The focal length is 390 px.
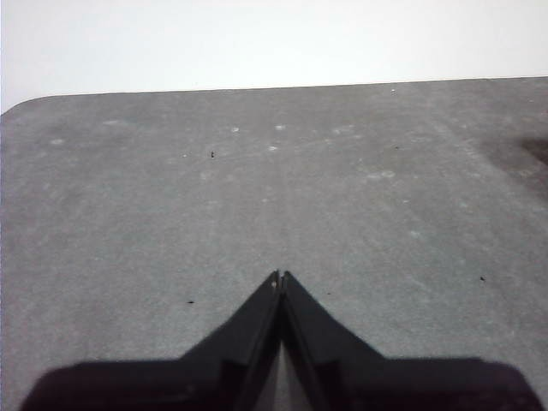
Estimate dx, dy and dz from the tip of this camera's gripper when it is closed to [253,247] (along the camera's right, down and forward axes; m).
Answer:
(-0.022, 0.008, 0.192)

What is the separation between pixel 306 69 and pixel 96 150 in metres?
0.386

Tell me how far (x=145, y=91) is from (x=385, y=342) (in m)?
0.608

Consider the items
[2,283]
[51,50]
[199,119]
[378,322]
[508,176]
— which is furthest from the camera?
[51,50]

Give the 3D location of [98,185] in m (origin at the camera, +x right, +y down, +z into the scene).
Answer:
(-0.193, -0.022, 0.414)

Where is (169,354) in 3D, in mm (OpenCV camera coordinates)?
(-68, 92, 240)

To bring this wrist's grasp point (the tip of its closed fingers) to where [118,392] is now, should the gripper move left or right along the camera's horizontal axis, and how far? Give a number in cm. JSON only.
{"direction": "left", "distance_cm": 2.2}

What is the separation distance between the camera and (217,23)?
0.639m

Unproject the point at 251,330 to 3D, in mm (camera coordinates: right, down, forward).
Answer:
(-7, 29, 91)

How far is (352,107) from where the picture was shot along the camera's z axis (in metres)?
0.612

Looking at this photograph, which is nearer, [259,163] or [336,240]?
[336,240]

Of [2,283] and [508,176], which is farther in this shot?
[508,176]

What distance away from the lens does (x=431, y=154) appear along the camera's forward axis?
0.471m

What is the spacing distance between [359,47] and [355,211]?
42.7 cm

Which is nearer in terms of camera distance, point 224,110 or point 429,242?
point 429,242

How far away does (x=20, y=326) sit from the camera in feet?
0.848

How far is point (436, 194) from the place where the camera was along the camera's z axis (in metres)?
0.394

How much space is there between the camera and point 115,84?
675 mm

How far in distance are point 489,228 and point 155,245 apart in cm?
29.0

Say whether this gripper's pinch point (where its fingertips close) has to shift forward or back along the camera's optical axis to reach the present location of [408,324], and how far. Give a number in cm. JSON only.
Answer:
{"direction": "forward", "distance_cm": 12.4}

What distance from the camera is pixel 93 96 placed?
26.21 inches

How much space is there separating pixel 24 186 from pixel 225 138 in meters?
0.235

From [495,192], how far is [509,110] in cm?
27.2

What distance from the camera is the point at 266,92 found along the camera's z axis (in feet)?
2.224

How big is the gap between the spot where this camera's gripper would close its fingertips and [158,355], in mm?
145

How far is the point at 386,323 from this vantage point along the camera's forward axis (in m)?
0.258

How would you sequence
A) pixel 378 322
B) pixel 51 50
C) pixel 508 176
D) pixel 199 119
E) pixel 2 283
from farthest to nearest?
pixel 51 50 > pixel 199 119 > pixel 508 176 > pixel 2 283 > pixel 378 322
